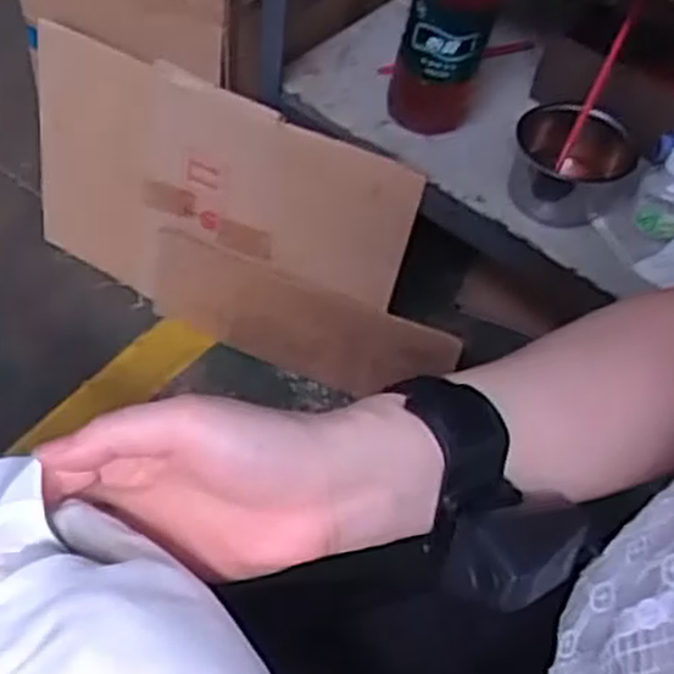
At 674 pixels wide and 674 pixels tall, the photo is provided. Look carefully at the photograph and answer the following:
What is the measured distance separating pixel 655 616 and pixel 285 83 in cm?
94.3

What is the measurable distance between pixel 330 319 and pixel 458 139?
0.30 metres

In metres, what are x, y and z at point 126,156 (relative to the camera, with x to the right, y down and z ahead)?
(-0.297, -0.254, 1.258)

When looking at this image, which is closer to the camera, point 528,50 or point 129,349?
point 528,50

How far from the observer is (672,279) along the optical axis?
102.3 cm

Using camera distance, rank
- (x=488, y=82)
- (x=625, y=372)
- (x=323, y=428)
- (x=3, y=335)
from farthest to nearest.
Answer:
(x=3, y=335) > (x=488, y=82) > (x=625, y=372) > (x=323, y=428)

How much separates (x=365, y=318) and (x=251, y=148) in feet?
0.90

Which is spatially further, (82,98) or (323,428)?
(82,98)

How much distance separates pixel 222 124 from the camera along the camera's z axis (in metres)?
1.15

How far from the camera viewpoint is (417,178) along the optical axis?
108.6cm

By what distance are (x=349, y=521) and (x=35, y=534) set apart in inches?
4.78

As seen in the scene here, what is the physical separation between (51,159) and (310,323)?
1.589 ft

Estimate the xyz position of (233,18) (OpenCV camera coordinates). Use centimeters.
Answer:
(-12.1, -36.8, 105.1)

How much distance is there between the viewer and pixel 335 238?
47.03 inches

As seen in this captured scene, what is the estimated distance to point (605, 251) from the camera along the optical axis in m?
1.04

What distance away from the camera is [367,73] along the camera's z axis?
1.21 m

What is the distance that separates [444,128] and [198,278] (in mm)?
407

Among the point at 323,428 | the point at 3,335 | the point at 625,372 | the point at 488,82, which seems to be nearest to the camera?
the point at 323,428

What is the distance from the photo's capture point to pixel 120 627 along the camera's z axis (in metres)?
0.29

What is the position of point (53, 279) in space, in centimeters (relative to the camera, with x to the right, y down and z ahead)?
(-44.8, -9.1, 139.7)

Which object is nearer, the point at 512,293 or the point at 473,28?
the point at 473,28

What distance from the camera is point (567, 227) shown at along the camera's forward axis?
41.60 inches

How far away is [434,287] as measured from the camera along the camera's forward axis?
1.45m
